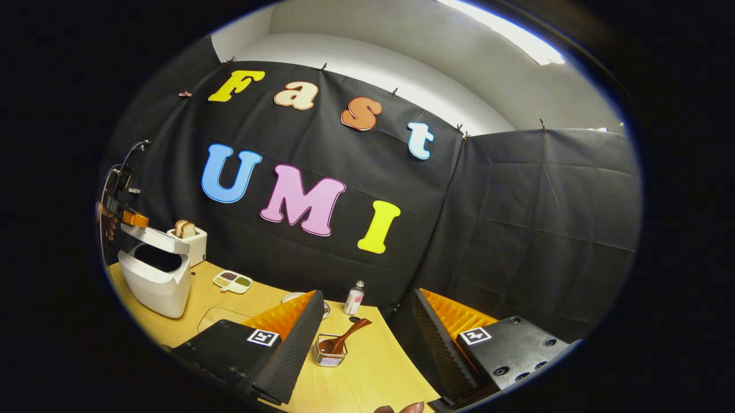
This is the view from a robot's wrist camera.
distance from camera to the point at (443, 152): 46.0in.
the point at (474, 179) depth from viewpoint: 40.5in.
depth diff the point at (420, 118) - the point at (214, 253): 18.2in.
the point at (469, 121) observed depth: 52.9in.
camera-to-point at (465, 296) distance: 28.6in.
the point at (441, 206) camera distance: 44.6in.
